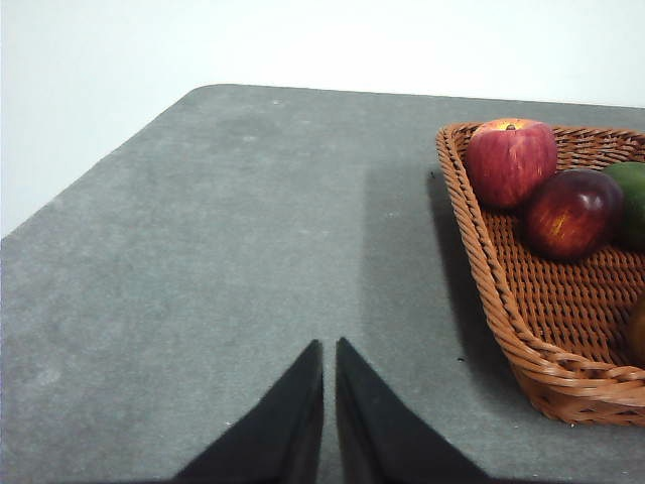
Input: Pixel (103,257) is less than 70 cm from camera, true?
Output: yep
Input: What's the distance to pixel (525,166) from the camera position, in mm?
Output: Maybe 346 mm.
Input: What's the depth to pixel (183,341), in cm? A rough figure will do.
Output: The depth is 27 cm.
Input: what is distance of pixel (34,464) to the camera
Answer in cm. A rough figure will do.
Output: Estimated at 21 cm.
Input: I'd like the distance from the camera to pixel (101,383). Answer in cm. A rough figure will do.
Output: Close to 24 cm.
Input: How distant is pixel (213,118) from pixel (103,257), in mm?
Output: Straight line: 314 mm.
